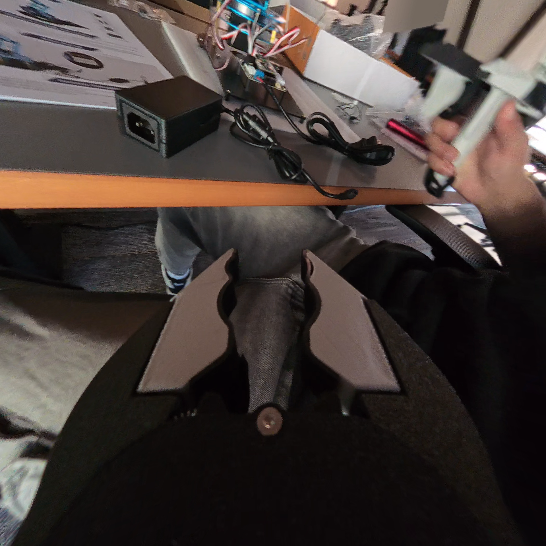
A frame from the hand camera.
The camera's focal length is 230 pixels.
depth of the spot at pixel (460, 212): 254.7 cm
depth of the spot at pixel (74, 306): 22.2 cm
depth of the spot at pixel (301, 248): 33.8 cm
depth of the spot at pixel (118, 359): 6.9 cm
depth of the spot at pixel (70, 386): 17.7 cm
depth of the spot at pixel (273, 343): 23.6 cm
